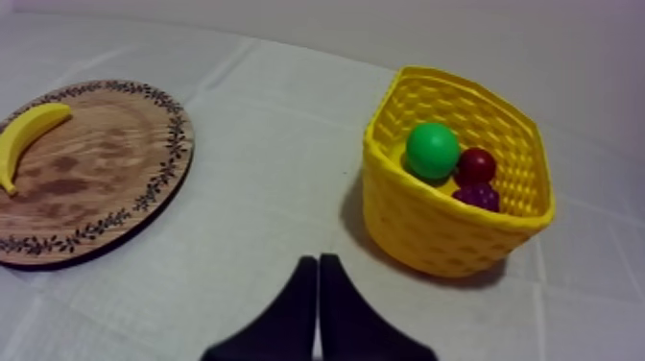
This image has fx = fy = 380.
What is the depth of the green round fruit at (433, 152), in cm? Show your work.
Real span ≈ 6.3 cm
Edge pixels: (433, 123), (433, 179)
Apparent span = 179 - 123 = 56 px
Depth = focal length * real span / apparent span = 380 * 6.3 / 56 = 42.8 cm
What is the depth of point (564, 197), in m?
0.471
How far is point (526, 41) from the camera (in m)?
0.558
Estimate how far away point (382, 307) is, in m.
0.302
